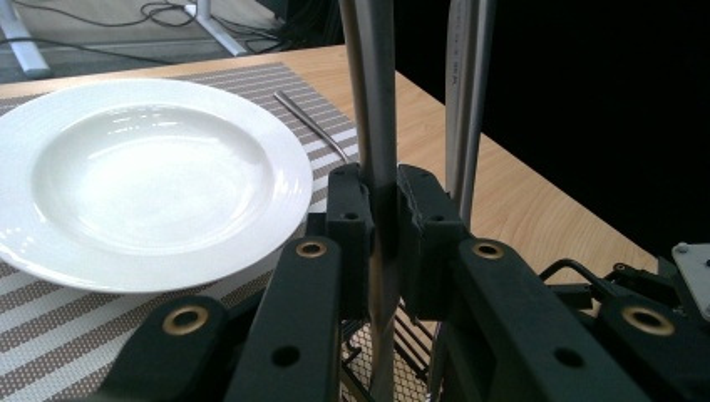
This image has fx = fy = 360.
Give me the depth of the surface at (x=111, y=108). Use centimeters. ~28.4 centimeters.
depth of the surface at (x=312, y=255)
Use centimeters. ~7.2 centimeters.
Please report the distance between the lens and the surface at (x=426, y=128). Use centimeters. ~46.6 centimeters.
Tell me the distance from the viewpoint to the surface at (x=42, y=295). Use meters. ~0.206 meters.
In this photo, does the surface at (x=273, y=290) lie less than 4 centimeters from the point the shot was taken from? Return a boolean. False
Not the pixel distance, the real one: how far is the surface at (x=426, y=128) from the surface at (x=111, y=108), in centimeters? ~33.7 centimeters.
